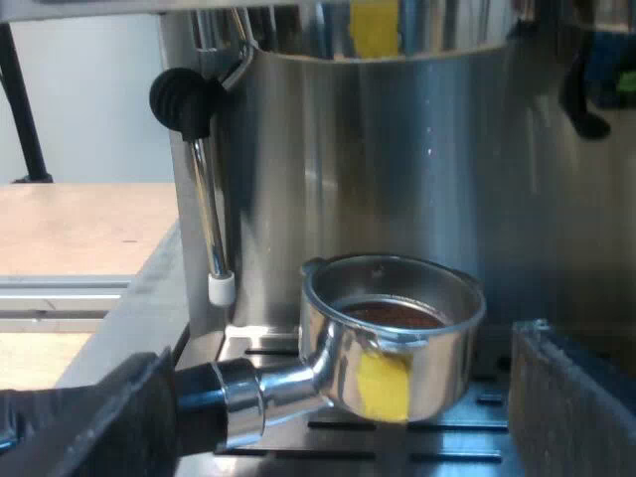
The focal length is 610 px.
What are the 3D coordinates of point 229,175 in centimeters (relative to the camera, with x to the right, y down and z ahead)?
(-4.6, -3.5, 28.6)

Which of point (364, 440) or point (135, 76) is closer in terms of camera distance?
point (364, 440)

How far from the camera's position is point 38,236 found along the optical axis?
56.8 centimetres

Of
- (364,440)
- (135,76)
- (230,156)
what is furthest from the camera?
(135,76)

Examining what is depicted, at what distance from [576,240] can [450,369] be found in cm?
13.5

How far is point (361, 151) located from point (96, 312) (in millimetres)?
242

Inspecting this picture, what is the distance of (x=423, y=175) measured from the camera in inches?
10.92

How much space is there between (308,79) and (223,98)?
38mm

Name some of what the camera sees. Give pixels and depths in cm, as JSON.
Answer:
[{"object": "metal holder", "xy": [397, 338], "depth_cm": 17.4}, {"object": "black knob", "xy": [184, 99], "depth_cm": 25.6}, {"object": "steam wand", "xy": [204, 199], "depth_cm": 28.1}, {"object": "drip tray", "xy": [417, 442], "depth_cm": 24.8}]

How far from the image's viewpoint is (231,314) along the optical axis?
31.7 centimetres

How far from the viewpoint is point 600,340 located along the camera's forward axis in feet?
0.990

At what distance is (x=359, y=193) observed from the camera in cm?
28.4

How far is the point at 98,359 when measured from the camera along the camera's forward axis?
1.034 feet

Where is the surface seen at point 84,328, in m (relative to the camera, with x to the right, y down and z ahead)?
(-0.167, 0.055, 0.423)

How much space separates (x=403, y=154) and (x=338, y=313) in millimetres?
113

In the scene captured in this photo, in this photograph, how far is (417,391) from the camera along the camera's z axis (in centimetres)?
18.3

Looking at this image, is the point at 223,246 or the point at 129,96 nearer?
the point at 223,246

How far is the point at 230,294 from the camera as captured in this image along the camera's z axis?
11.91 inches
